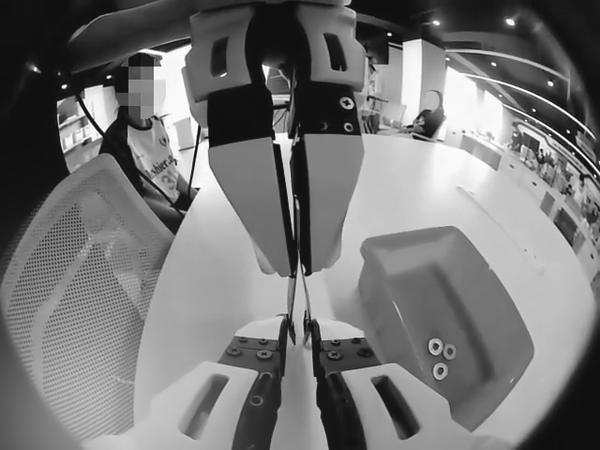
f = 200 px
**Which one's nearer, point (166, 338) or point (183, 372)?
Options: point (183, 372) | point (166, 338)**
point (183, 372)

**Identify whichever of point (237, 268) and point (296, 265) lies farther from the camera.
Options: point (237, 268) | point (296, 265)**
point (237, 268)

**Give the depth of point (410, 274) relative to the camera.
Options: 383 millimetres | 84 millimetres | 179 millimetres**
179 millimetres

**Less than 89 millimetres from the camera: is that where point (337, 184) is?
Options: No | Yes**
Yes

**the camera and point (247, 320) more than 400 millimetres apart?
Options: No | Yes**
No

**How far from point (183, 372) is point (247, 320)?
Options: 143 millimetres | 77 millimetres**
77 millimetres

